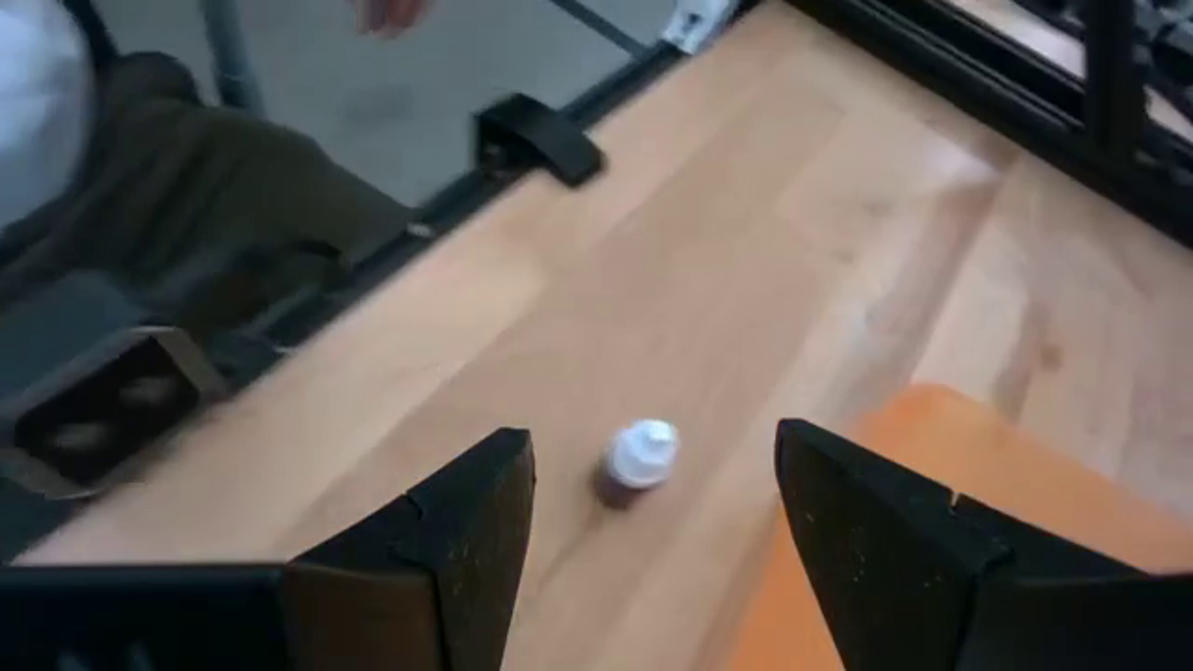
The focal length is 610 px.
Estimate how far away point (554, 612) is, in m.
0.173
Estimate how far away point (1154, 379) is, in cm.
27.4
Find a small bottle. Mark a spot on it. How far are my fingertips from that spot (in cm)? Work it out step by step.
Where the fingertips would meet: pixel (657, 442), depth ≈ 10.9 cm
Small bottle: pixel (640, 457), depth ≈ 16.4 cm
Ahead = object depth - fingertip depth = 16.4 - 10.9 = 5.5 cm
Right of the fingertips ≈ 0.1 cm
Down from the fingertips ≈ 1.3 cm
Straight-line distance = √(ahead² + right² + down²) = √(5.5² + 0.1² + 1.3²) = 5.7 cm
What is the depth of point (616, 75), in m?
0.301
